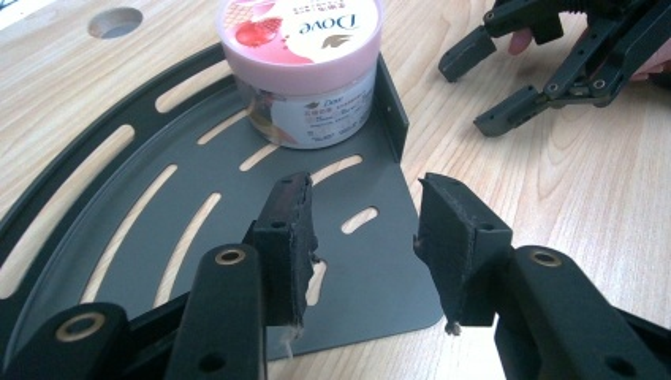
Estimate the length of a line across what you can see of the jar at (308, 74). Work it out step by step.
True size ≈ 8.2 cm
Endpoints: (233, 74), (374, 74)
Size in pixels = 374 − 233 = 141 px
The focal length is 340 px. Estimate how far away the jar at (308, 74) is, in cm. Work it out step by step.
Depth = focal length × true size / size in pixels = 340 × 8.2 / 141 = 19.8 cm
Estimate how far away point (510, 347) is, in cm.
7.0
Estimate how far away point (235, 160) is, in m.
0.23
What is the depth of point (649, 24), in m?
0.18
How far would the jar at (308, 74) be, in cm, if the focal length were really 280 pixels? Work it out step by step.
Depth = focal length × true size / size in pixels = 280 × 8.2 / 141 = 16.3 cm
